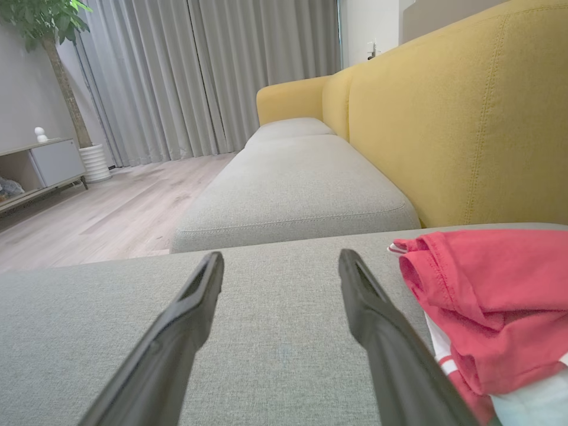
As far as I can tell, the surface at 472,235 is twenty-five centimetres from the camera.
Going straight from the garment at 525,296 to the surface at 341,47 covers three hundred fifty centimetres.
From where the picture was taken, the garment at 525,296 is about nineteen centimetres away.
Relative to the camera, the surface at 341,47 sits at a depth of three hundred seventeen centimetres.
The direct distance between the surface at 71,213 and the surface at 472,235 works out to two hundred fifty-two centimetres.
The range from the camera to the surface at 71,213 is two hundred nine centimetres.
